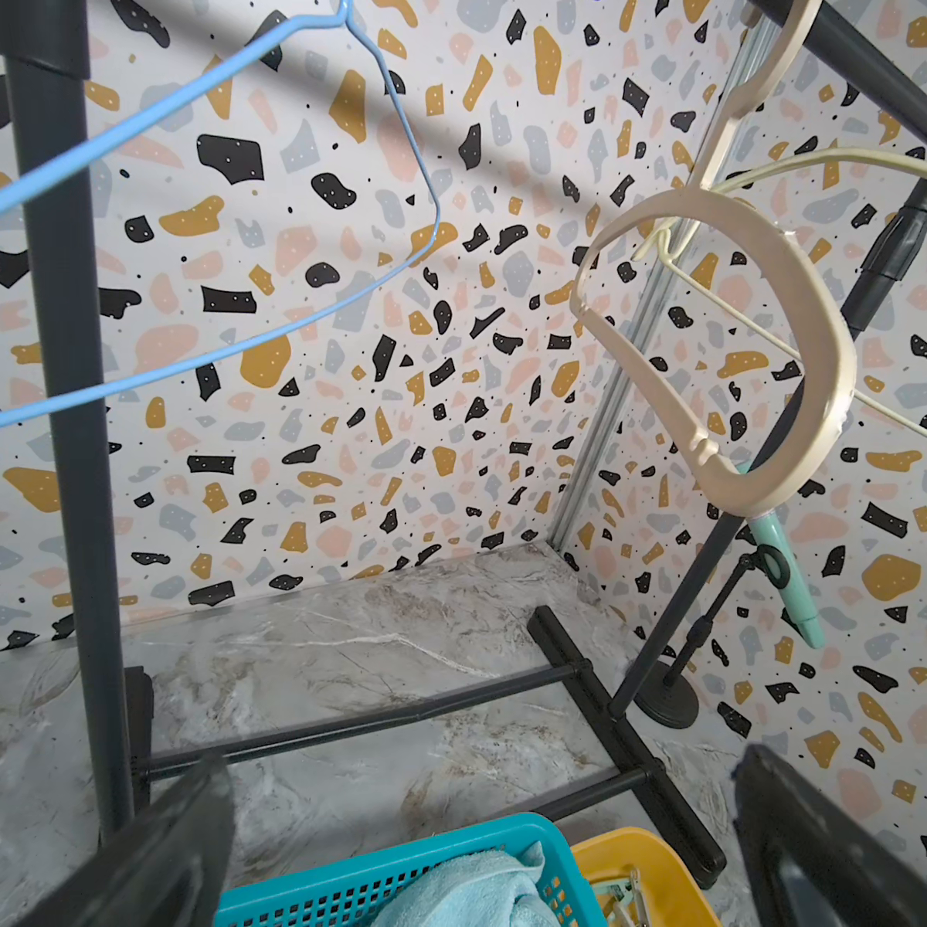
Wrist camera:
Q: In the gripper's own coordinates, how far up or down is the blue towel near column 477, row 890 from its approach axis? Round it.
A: 37 centimetres down
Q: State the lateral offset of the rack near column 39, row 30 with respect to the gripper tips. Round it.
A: 14 centimetres left
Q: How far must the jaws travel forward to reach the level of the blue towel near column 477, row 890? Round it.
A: 17 centimetres
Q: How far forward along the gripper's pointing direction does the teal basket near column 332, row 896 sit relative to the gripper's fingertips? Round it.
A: 16 centimetres
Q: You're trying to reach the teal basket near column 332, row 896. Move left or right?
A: left
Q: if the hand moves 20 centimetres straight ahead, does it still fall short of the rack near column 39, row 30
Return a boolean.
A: false
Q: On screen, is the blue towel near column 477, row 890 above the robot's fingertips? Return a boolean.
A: false
